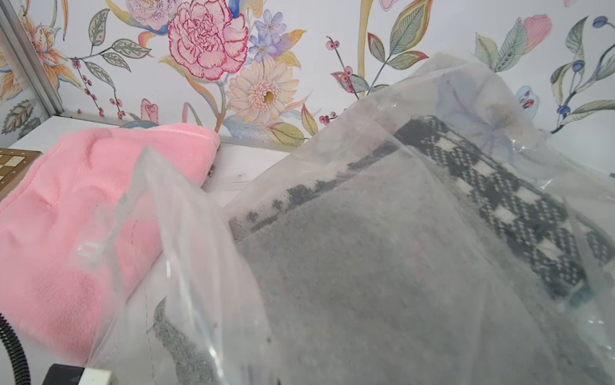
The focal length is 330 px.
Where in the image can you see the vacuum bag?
(192,245)

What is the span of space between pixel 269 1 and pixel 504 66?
338 millimetres

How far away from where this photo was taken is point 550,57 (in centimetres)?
47.5

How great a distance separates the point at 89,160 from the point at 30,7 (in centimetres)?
39.0

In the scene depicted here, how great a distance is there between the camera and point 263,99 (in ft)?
1.93

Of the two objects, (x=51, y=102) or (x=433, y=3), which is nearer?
(x=433, y=3)

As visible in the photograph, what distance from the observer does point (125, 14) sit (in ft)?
1.79

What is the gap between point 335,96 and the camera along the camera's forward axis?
1.843 feet

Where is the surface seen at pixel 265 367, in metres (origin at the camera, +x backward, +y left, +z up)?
(-0.087, 0.012, -0.044)

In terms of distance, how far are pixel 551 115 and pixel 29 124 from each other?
1.00 metres

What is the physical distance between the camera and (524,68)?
1.608 feet

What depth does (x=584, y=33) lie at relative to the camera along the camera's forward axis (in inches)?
17.85

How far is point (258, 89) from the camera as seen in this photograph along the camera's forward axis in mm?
578

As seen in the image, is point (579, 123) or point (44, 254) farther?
point (579, 123)

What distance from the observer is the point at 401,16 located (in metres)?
0.48

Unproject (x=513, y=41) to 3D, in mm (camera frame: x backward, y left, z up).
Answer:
(-472, -258, 179)

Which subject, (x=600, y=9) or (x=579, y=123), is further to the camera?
(x=579, y=123)

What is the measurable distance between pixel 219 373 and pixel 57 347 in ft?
1.07
